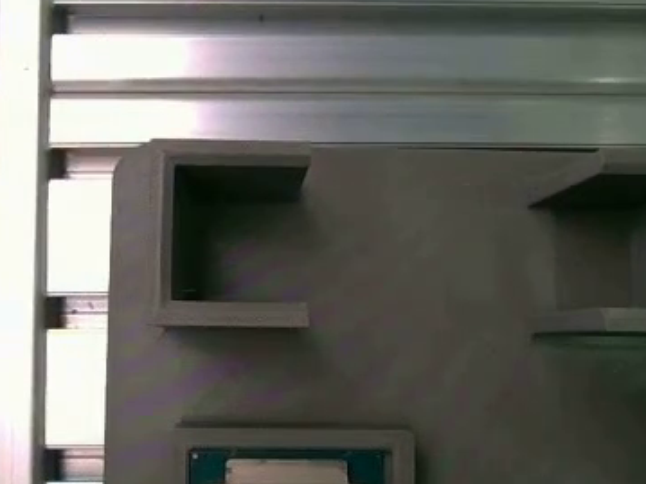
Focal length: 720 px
Find the depth of the grey block seen at (488, 382). Round it.
19 cm.
I'd like the distance from the camera to point (576, 425). Round it.
19 cm.
How long would a straight line from point (269, 188) to the grey block seen at (488, 382) be? Round it.
8 cm.
Point (331, 222) to point (98, 286), how far? Round it.
6 cm.
Report the depth value at point (331, 222). Round it.
19 cm.
Say the depth of point (479, 94). Round it.
20 cm.
What's the camera depth reading for point (98, 286)? Round it.
18 cm.
Depth estimate for point (213, 198), please. Round it.
18 cm.
